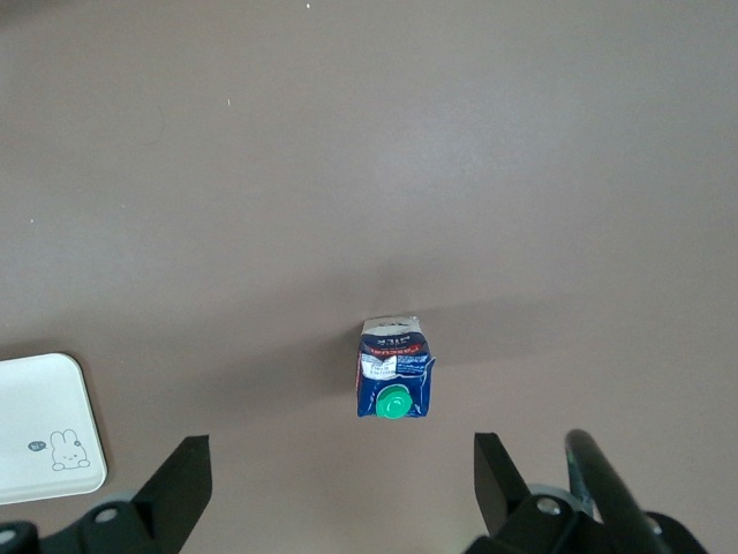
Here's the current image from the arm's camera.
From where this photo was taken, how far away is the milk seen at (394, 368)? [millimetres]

415 millimetres from the camera.

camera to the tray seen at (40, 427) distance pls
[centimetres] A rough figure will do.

I'd estimate 66 centimetres.

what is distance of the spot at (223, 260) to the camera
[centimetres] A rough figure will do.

It's about 61 centimetres away.

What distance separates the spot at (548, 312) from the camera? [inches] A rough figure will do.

Maybe 24 inches.

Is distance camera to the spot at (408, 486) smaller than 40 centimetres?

no

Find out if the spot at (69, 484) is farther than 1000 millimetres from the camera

no

